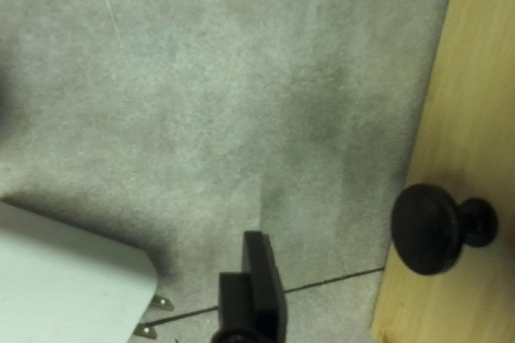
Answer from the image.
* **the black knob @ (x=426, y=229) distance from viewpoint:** 17.8 cm
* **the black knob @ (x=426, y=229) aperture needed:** 3.3 cm
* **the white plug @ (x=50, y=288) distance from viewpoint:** 14.8 cm
